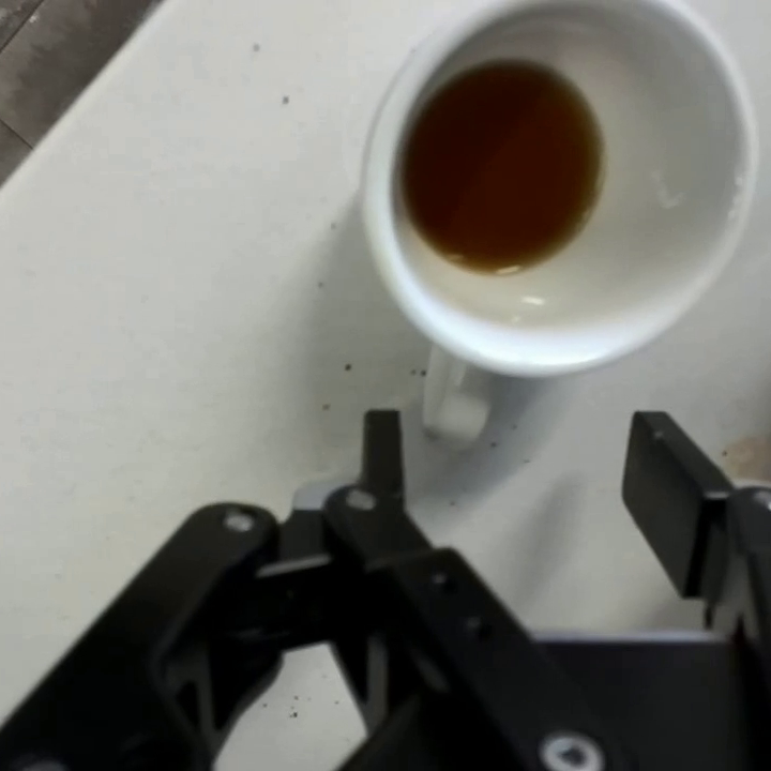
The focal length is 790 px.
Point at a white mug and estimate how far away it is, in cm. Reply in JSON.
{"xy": [539, 322], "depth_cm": 14.5}
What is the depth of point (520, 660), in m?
0.081
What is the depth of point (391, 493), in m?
0.128
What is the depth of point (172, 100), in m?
0.157
